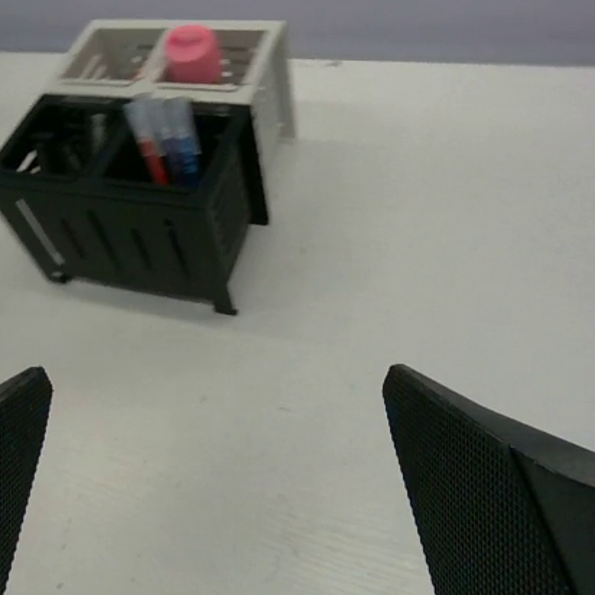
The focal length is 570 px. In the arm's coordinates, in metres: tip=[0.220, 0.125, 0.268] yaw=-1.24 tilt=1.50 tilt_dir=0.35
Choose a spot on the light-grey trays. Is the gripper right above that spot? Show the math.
Light-grey trays: pixel (262, 75)
Going straight down, the gripper lands at: (298, 563)
Gap right in the picture ≈ 0.007 m, ignoring height (the point only appears left of the landing spot because of the viewpoint)
Gap up in the picture ≈ 0.331 m
Picture right, in the arm's axes = (cos(yaw), sin(yaw)) = (cos(-1.24), sin(-1.24)) = (0.325, -0.946)
Picture up, in the arm's axes = (-sin(yaw), cos(yaw)) = (0.946, 0.325)
Move = gap right * picture right + gap up * picture up = 0.007 * (0.325, -0.946) + 0.331 * (0.946, 0.325) = (0.315, 0.101) m
Goal = tip + move = (0.220, 0.125) + (0.315, 0.101) = (0.535, 0.226) m
Length of the move = sqrt(0.315^2 + 0.101^2) = 0.331 m
Lined up (within 0.02 m)? 0.331 >= 0.02, so no
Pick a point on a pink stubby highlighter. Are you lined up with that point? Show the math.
Pink stubby highlighter: pixel (192, 54)
Going straight down, the gripper lands at: (298, 563)
Gap right in the picture ≈ -0.044 m
Gap up in the picture ≈ 0.338 m
Picture right, in the arm's axes = (cos(yaw), sin(yaw)) = (cos(-1.24), sin(-1.24)) = (0.325, -0.946)
Picture up, in the arm's axes = (-sin(yaw), cos(yaw)) = (0.946, 0.325)
Move = gap right * picture right + gap up * picture up = -0.044 * (0.325, -0.946) + 0.338 * (0.946, 0.325) = (0.305, 0.151) m
Goal = tip + move = (0.220, 0.125) + (0.305, 0.151) = (0.525, 0.276) m
Length of the move = sqrt(0.305^2 + 0.151^2) = 0.340 m
Lined up (within 0.02 m)? 0.340 >= 0.02, so no
